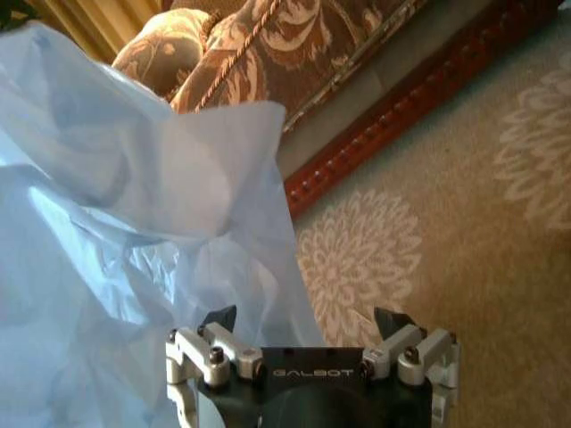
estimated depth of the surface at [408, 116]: 69 centimetres
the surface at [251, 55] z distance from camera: 61 centimetres
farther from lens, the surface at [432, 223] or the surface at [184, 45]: The surface at [184, 45]
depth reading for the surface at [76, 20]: 207 centimetres
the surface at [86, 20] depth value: 207 centimetres
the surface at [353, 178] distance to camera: 87 centimetres
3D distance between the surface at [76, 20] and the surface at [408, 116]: 246 centimetres
